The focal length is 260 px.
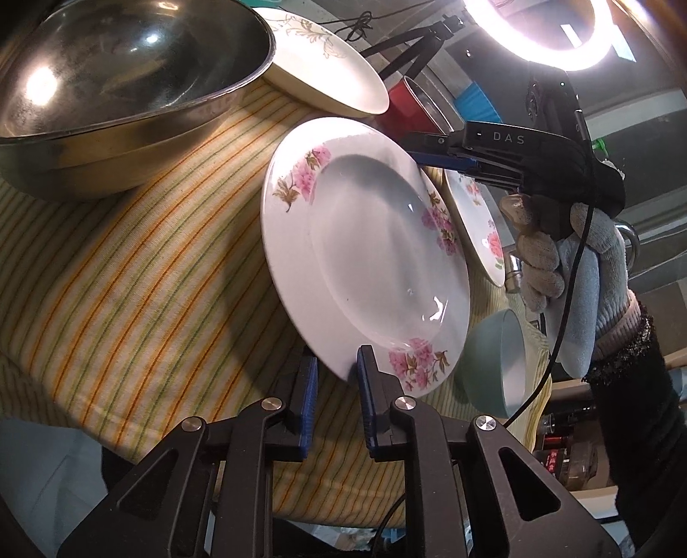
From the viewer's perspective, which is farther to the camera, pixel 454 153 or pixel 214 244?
pixel 454 153

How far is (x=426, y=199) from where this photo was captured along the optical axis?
0.223 metres

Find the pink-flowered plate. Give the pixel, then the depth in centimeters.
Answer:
[364,241], 17.2 centimeters

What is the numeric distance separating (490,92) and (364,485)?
713mm

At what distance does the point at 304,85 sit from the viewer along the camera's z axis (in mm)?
150

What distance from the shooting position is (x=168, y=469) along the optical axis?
0.155 feet

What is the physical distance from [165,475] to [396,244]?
19.2 centimetres

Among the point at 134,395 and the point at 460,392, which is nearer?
the point at 134,395

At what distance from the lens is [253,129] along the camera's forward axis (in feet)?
0.494

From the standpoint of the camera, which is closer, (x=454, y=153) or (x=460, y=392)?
(x=454, y=153)

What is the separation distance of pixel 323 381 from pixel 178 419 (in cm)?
8.2

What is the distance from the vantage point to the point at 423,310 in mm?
196

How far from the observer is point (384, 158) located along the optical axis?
18.8 centimetres

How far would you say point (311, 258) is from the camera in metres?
0.123

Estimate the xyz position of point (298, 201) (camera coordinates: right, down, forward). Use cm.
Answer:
(-2.0, -4.2, 12.7)

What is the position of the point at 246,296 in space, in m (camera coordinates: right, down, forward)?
(-0.046, 0.006, 0.127)

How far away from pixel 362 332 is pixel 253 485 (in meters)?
0.112

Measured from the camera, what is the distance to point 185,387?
98 mm
